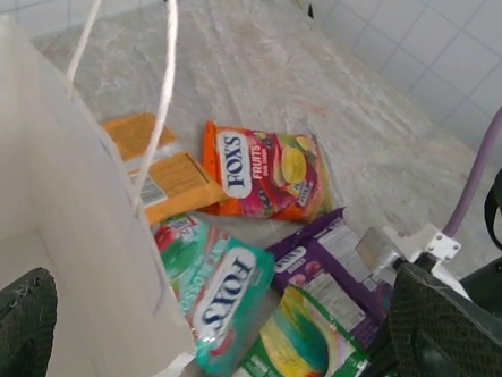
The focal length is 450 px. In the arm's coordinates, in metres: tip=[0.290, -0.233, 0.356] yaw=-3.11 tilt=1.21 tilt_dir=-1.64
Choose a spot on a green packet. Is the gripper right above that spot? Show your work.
Green packet: at (303, 361)
Spot straight below the gripper: below the picture
Gap right in the picture ≈ 0.133 m
Gap up in the picture ≈ 0.060 m
Picture right, in the arm's axes = (cos(yaw), sin(yaw)) = (cos(-3.11), sin(-3.11)) = (-1.000, -0.032)
Picture up, in the arm's axes = (-sin(yaw), cos(yaw)) = (0.032, -1.000)
Move = gap right × picture right + gap up × picture up = 0.133 × (-1.000, -0.032) + 0.060 × (0.032, -1.000) = (-0.131, -0.064) m
New position = tip + move = (0.290, -0.233) + (-0.131, -0.064) = (0.159, -0.297) m
Distance to move = √((-0.131)² + (-0.064)²) = 0.146 m
Lined up (within 0.02 m)? 0.146 ≥ 0.02, so no
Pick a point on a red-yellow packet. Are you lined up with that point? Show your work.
Red-yellow packet: at (272, 175)
Spot straight below the gripper: below the picture
Gap right in the picture ≈ 0.144 m
Gap up in the picture ≈ 0.282 m
Picture right, in the arm's axes = (cos(yaw), sin(yaw)) = (cos(-3.11), sin(-3.11)) = (-1.000, -0.032)
Picture up, in the arm's axes = (-sin(yaw), cos(yaw)) = (0.032, -1.000)
Move = gap right × picture right + gap up × picture up = 0.144 × (-1.000, -0.032) + 0.282 × (0.032, -1.000) = (-0.135, -0.287) m
New position = tip + move = (0.290, -0.233) + (-0.135, -0.287) = (0.155, -0.520) m
Distance to move = √((-0.135)² + (-0.287)²) = 0.317 m
Lined up (within 0.02 m)? 0.317 ≥ 0.02, so no
